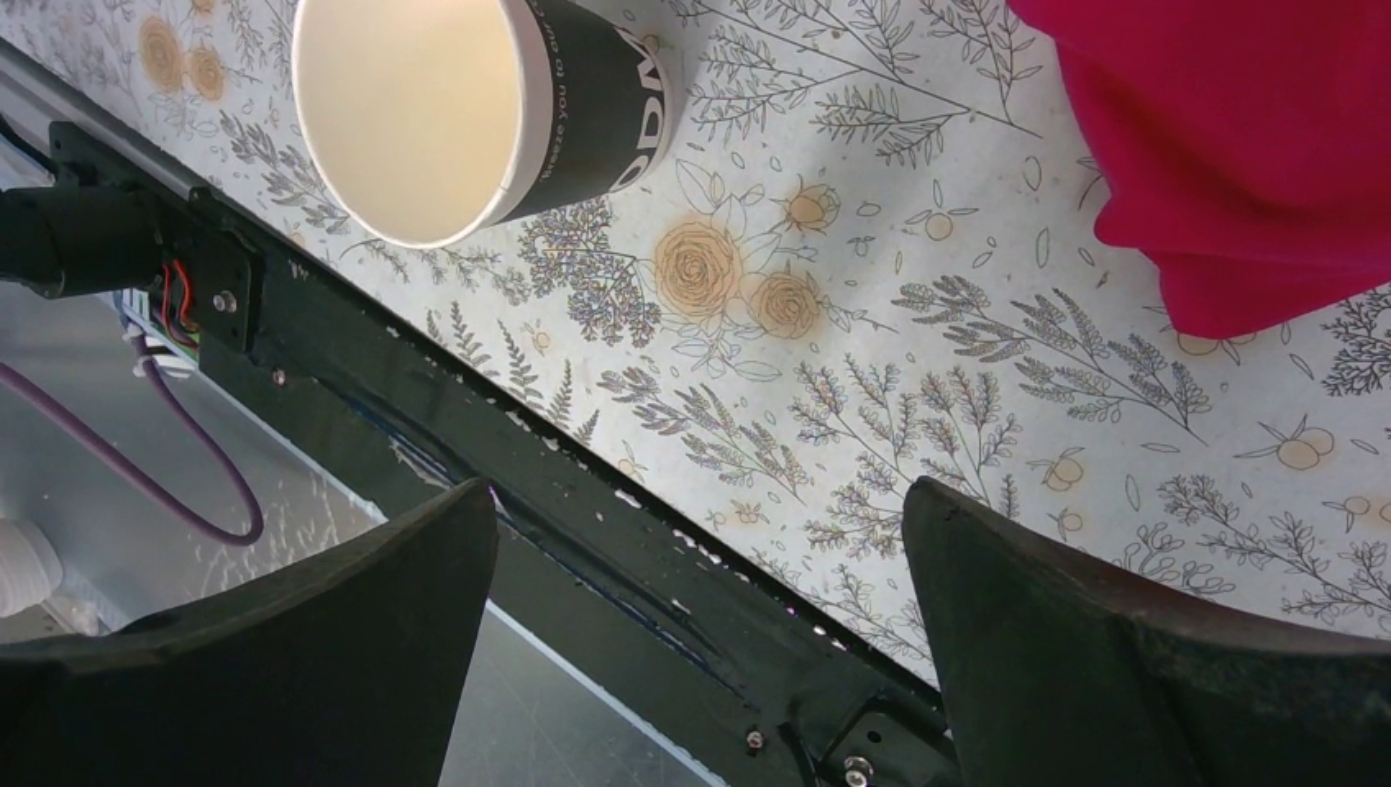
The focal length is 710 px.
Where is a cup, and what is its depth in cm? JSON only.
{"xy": [484, 105], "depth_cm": 19.4}
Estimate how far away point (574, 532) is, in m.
0.37
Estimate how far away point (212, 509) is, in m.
0.53
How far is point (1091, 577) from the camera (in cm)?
8.9
